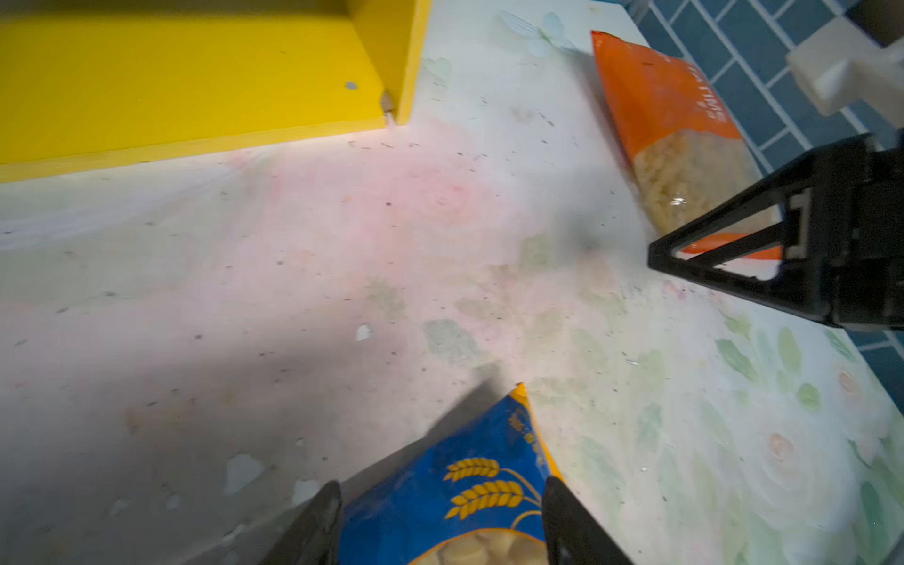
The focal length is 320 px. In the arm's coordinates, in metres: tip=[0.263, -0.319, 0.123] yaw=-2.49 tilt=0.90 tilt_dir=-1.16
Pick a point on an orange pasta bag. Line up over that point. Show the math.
Orange pasta bag: pixel (692, 161)
Spot straight below the gripper: (382, 472)
Offset right in the picture ≈ 0.288 m
Offset up in the picture ≈ 0.264 m
Picture right, in the arm's axes = (cos(yaw), sin(yaw)) = (cos(-2.49), sin(-2.49)) = (-0.795, -0.606)
Picture up, in the arm's axes = (-sin(yaw), cos(yaw)) = (0.606, -0.795)
Move = offset right * picture right + offset up * picture up = 0.288 * (-0.795, -0.606) + 0.264 * (0.606, -0.795) = (-0.069, -0.384) m
New position = tip + move = (0.263, -0.319) + (-0.069, -0.384) = (0.194, -0.703) m
Length of the move = sqrt((-0.069)^2 + (-0.384)^2) = 0.390 m
Lined up to begin with (within 0.02 m)? 0.390 >= 0.02, so no
